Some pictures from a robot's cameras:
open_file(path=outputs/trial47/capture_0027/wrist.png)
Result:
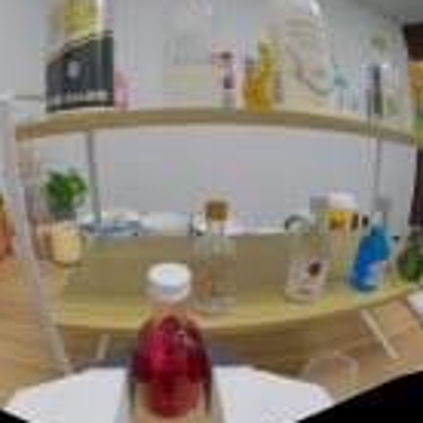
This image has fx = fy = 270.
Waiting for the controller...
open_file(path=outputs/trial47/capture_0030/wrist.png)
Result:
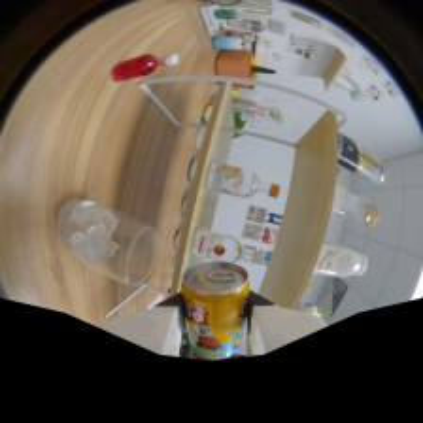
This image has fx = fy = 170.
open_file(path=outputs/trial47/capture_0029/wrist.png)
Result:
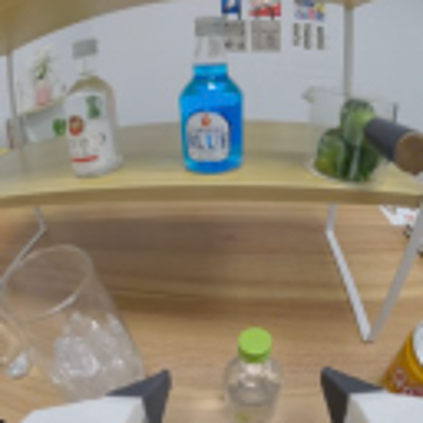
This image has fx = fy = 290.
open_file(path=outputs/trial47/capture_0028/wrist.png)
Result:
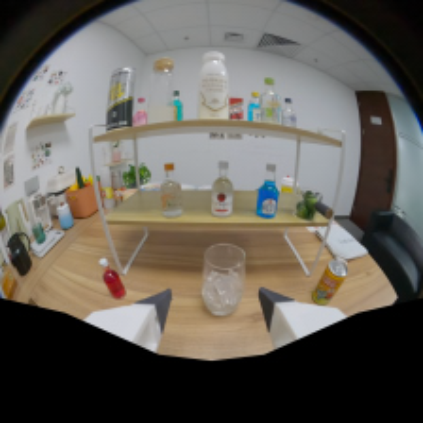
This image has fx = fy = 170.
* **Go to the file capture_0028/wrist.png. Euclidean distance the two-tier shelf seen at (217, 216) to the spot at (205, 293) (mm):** 139
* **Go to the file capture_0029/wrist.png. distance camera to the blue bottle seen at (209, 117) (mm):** 162
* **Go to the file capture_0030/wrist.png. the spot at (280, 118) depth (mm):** 1162
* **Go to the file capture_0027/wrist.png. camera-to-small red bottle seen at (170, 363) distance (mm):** 101
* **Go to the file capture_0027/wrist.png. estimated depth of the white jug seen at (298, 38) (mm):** 164
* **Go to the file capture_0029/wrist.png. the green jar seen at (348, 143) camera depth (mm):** 150
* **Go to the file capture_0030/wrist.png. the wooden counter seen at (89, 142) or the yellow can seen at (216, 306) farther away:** wooden counter
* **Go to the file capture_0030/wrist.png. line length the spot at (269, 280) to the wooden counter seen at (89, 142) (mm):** 419
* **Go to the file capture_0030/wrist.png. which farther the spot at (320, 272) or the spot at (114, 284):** spot at (114, 284)
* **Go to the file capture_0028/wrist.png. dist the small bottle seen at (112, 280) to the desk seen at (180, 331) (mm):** 165
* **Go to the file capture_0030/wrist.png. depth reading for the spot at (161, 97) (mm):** 282
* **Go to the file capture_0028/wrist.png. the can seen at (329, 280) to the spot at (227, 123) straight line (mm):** 332
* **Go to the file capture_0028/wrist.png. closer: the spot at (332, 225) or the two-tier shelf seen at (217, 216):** two-tier shelf seen at (217, 216)
